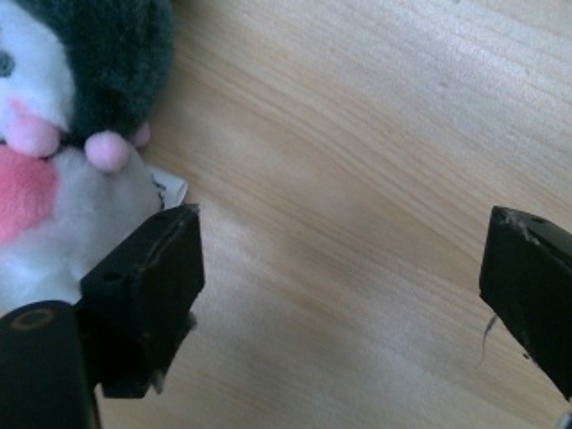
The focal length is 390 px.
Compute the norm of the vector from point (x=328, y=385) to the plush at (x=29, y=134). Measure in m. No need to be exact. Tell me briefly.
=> Going straight from point (x=328, y=385) to the plush at (x=29, y=134) covers 0.13 meters.
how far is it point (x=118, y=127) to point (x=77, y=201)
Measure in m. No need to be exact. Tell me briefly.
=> The actual distance between point (x=118, y=127) and point (x=77, y=201) is close to 0.02 meters.
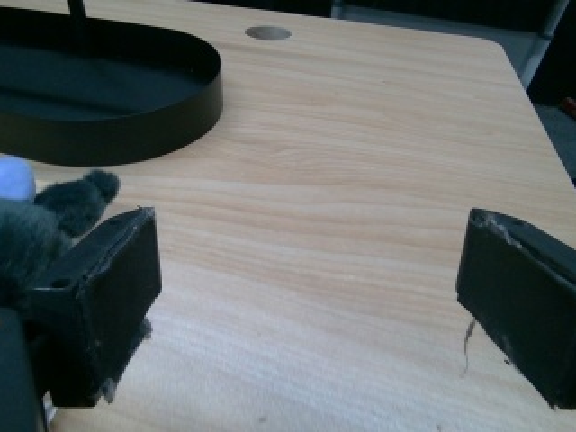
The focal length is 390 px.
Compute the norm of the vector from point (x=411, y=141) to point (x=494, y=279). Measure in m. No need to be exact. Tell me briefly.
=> Going straight from point (x=411, y=141) to point (x=494, y=279) covers 0.20 meters.
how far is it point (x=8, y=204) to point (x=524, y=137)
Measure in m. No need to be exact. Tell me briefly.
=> The actual distance between point (x=8, y=204) and point (x=524, y=137) is close to 0.31 meters.
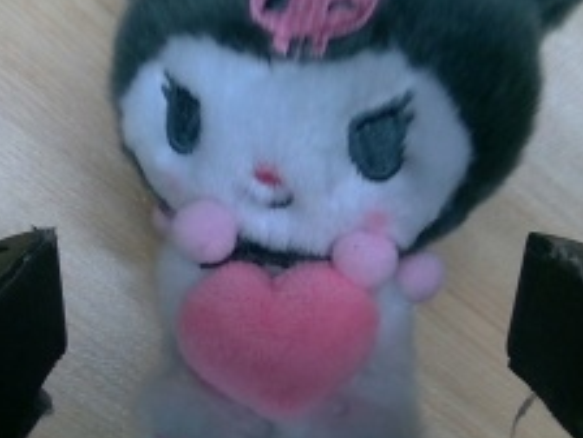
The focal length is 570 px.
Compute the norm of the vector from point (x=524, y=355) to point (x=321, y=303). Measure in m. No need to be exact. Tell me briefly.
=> Going straight from point (x=524, y=355) to point (x=321, y=303) covers 0.04 meters.
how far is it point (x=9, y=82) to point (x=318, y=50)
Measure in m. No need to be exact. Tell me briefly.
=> The actual distance between point (x=9, y=82) and point (x=318, y=50) is close to 0.08 meters.
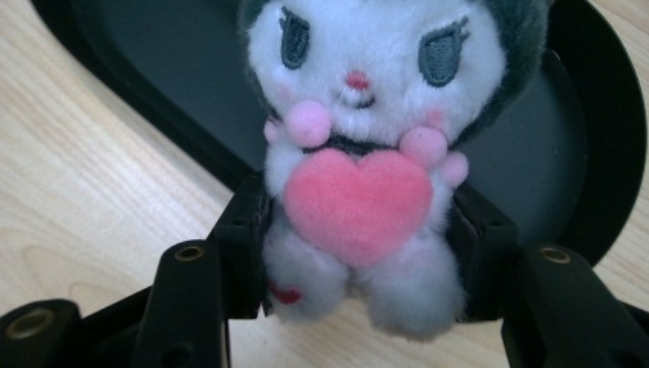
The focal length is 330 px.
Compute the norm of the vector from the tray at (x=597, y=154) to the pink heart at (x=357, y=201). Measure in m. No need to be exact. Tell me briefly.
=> Going straight from the tray at (x=597, y=154) to the pink heart at (x=357, y=201) covers 0.16 meters.
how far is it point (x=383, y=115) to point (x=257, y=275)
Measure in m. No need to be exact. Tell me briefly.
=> The actual distance between point (x=383, y=115) and point (x=257, y=275) is close to 0.04 meters.
